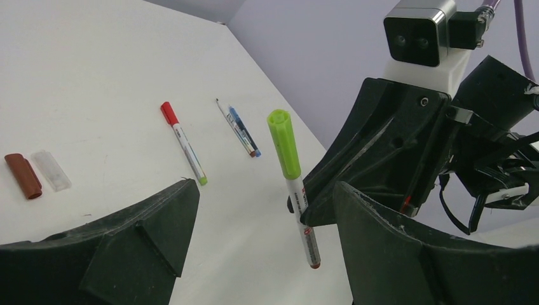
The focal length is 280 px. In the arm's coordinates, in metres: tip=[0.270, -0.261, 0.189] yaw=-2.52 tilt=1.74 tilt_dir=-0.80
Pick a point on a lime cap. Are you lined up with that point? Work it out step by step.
Lime cap: pixel (279, 121)
Spot straight below the gripper: (132, 300)
Error right in the picture ≈ -0.012 m (measured parallel to the ground, though from here the point appears right of the landing spot)
Error up in the picture ≈ 0.019 m
Picture right, in the arm's axes = (cos(yaw), sin(yaw)) = (cos(-2.52), sin(-2.52)) = (-0.813, -0.582)
Picture up, in the arm's axes = (-sin(yaw), cos(yaw)) = (0.582, -0.813)
Move = error right × picture right + error up × picture up = -0.012 × (-0.813, -0.582) + 0.019 × (0.582, -0.813) = (0.021, -0.008) m
New position = tip + move = (0.270, -0.261) + (0.021, -0.008) = (0.291, -0.269) m
Length of the move = √(0.021² + (-0.008)²) = 0.022 m
Lined up (within 0.02 m)? 0.022 ≥ 0.02, so no
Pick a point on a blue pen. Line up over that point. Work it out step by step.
Blue pen: pixel (231, 108)
Spot straight below the gripper: (132, 300)
Error right in the picture ≈ 0.036 m
Error up in the picture ≈ 0.369 m
Picture right, in the arm's axes = (cos(yaw), sin(yaw)) = (cos(-2.52), sin(-2.52)) = (-0.813, -0.582)
Picture up, in the arm's axes = (-sin(yaw), cos(yaw)) = (0.582, -0.813)
Move = error right × picture right + error up × picture up = 0.036 × (-0.813, -0.582) + 0.369 × (0.582, -0.813) = (0.185, -0.321) m
New position = tip + move = (0.270, -0.261) + (0.185, -0.321) = (0.455, -0.582) m
Length of the move = √(0.185² + (-0.321)²) = 0.370 m
Lined up to begin with (within 0.02 m)? 0.370 ≥ 0.02, so no
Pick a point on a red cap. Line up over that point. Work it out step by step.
Red cap: pixel (167, 110)
Spot straight below the gripper: (132, 300)
Error right in the picture ≈ -0.058 m (measured parallel to the ground, though from here the point appears right of the landing spot)
Error up in the picture ≈ 0.246 m
Picture right, in the arm's axes = (cos(yaw), sin(yaw)) = (cos(-2.52), sin(-2.52)) = (-0.813, -0.582)
Picture up, in the arm's axes = (-sin(yaw), cos(yaw)) = (0.582, -0.813)
Move = error right × picture right + error up × picture up = -0.058 × (-0.813, -0.582) + 0.246 × (0.582, -0.813) = (0.190, -0.166) m
New position = tip + move = (0.270, -0.261) + (0.190, -0.166) = (0.460, -0.427) m
Length of the move = √(0.190² + (-0.166)²) = 0.252 m
Lined up to begin with (within 0.02 m)? 0.252 ≥ 0.02, so no
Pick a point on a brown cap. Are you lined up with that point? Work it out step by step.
Brown cap: pixel (17, 163)
Spot straight below the gripper: (132, 300)
Error right in the picture ≈ -0.135 m
Error up in the picture ≈ 0.067 m
Picture right, in the arm's axes = (cos(yaw), sin(yaw)) = (cos(-2.52), sin(-2.52)) = (-0.813, -0.582)
Picture up, in the arm's axes = (-sin(yaw), cos(yaw)) = (0.582, -0.813)
Move = error right × picture right + error up × picture up = -0.135 × (-0.813, -0.582) + 0.067 × (0.582, -0.813) = (0.149, 0.024) m
New position = tip + move = (0.270, -0.261) + (0.149, 0.024) = (0.419, -0.237) m
Length of the move = √(0.149² + 0.024²) = 0.151 m
Lined up (within 0.02 m)? 0.151 ≥ 0.02, so no
